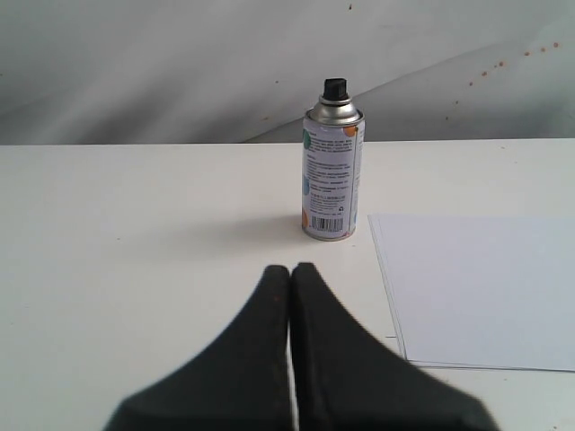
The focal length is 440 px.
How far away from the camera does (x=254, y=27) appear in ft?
2.297

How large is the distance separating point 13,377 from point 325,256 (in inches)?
10.89

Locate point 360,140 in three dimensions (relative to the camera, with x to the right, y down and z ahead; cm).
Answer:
(7.3, -5.4, 43.1)

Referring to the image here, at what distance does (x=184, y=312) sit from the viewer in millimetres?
382

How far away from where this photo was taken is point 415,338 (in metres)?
0.350

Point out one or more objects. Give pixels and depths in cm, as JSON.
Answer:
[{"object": "can", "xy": [331, 171], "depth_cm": 43.6}, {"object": "paper", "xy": [485, 287], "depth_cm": 40.1}]

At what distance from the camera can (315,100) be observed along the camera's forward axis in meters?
0.767

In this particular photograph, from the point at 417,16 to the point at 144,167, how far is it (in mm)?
479

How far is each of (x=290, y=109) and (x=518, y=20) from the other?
38.9 cm

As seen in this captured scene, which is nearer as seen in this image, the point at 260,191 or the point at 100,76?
the point at 260,191

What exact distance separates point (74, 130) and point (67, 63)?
0.389 feet

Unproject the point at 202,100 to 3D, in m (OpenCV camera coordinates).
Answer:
(-0.143, -0.164, 0.761)

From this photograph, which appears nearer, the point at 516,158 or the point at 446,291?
the point at 446,291

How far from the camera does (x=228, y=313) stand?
37.8 centimetres

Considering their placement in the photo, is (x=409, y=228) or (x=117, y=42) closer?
(x=409, y=228)

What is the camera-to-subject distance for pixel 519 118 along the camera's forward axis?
80.1 cm

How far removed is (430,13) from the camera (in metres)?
0.700

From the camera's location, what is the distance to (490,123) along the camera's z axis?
80.3 centimetres
